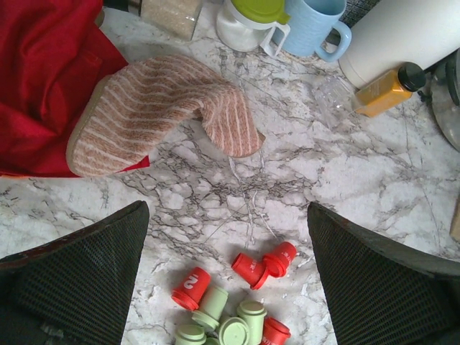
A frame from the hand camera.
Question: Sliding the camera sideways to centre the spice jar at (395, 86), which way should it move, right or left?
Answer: right

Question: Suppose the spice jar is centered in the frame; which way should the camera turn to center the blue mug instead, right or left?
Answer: left

